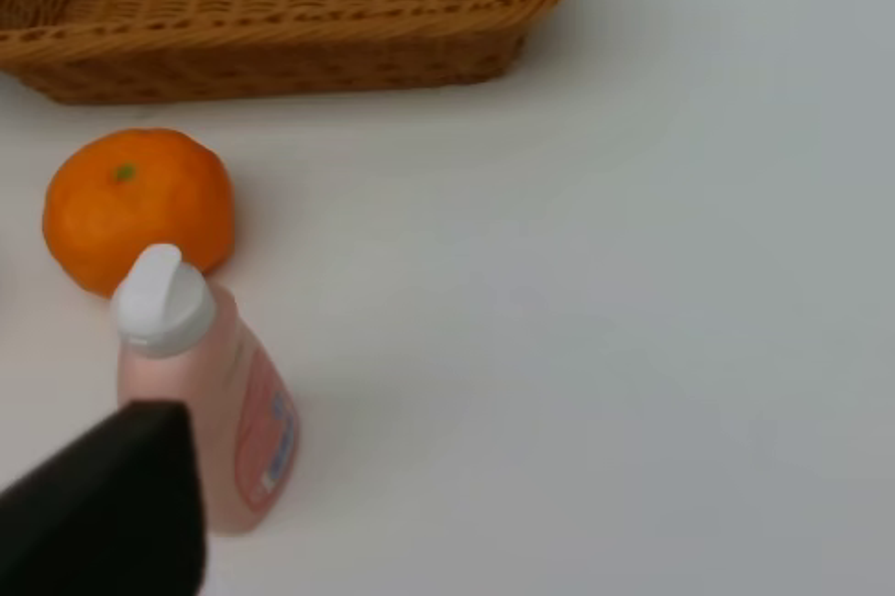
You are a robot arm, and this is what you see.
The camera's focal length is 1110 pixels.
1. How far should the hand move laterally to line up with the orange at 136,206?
7 in to the left
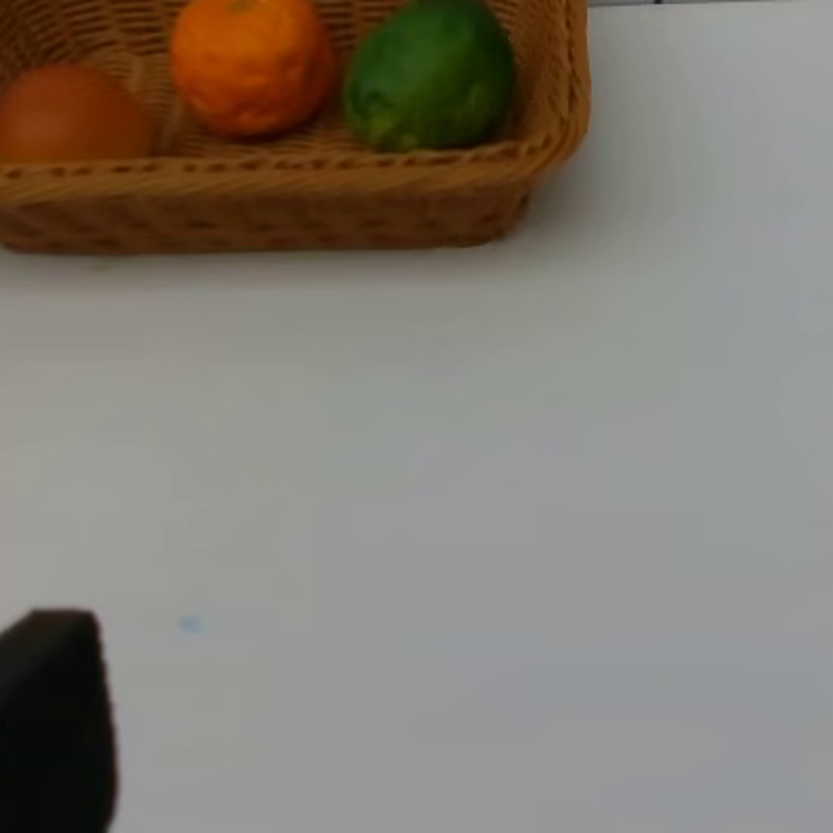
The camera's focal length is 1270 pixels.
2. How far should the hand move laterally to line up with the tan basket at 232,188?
4 in to the left
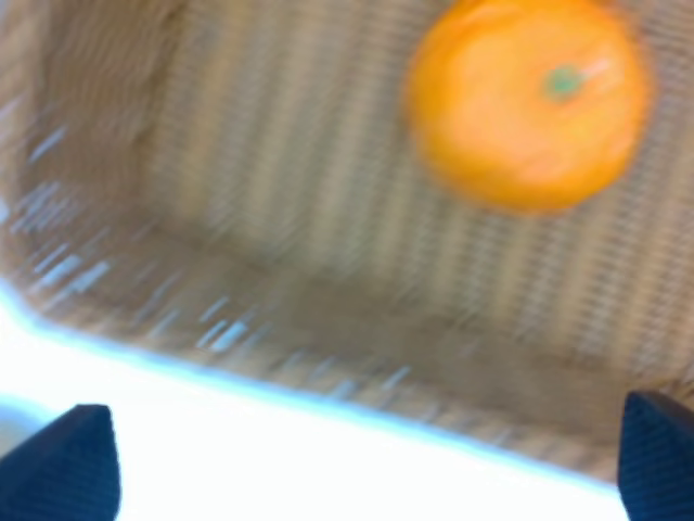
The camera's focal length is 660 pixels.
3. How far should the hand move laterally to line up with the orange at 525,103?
2 in to the right
